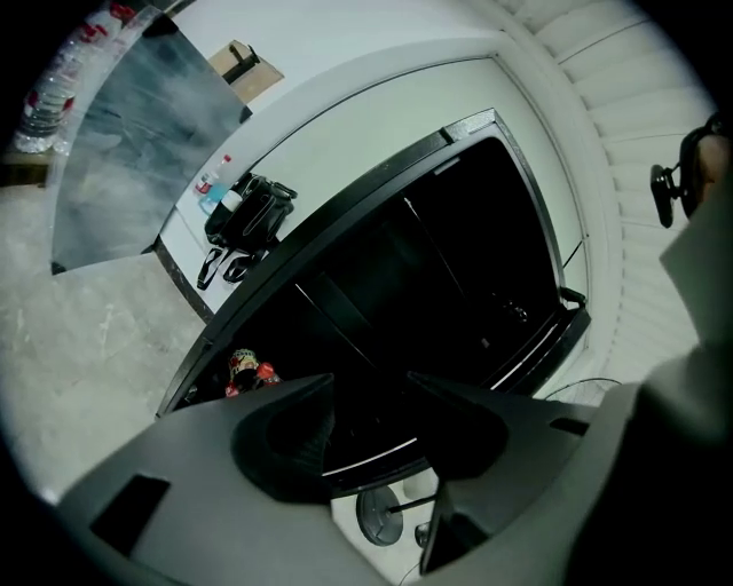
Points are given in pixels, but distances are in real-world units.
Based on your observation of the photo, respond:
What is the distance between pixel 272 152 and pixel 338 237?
3.051ft

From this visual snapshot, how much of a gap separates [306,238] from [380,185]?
91mm

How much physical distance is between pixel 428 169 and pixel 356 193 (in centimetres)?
8.3

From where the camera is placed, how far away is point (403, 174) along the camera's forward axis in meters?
0.156

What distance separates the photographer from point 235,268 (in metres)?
0.577

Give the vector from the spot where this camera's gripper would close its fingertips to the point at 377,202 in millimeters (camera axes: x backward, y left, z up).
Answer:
(-51, 0, 143)

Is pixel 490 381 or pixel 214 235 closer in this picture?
pixel 490 381

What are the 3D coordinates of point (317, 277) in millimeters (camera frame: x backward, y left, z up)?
(-490, 151, 41)

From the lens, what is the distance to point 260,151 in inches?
24.71

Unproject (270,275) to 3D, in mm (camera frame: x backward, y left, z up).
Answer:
(-168, 105, 17)

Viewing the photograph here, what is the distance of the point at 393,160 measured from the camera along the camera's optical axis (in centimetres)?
15.1

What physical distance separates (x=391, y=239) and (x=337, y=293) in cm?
22.1

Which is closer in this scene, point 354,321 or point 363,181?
point 363,181

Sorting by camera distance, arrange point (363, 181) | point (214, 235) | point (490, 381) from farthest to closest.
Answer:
point (214, 235), point (490, 381), point (363, 181)

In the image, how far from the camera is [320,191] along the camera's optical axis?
2.343 ft

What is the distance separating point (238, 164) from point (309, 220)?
0.888 metres

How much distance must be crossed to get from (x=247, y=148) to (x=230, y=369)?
0.903 m

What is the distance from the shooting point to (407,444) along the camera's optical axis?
244mm

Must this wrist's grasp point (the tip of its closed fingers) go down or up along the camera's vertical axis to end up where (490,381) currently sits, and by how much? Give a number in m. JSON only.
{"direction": "down", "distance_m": 0.102}

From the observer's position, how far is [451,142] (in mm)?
148

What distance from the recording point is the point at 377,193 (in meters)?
0.159

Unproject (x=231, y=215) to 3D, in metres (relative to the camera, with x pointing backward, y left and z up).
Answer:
(-0.479, 0.479, 0.265)

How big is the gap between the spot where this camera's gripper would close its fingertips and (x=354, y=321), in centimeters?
42.1

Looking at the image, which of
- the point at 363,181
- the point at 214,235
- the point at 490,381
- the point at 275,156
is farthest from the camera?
the point at 275,156

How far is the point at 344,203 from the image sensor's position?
0.518 feet

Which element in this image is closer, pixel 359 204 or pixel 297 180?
pixel 359 204
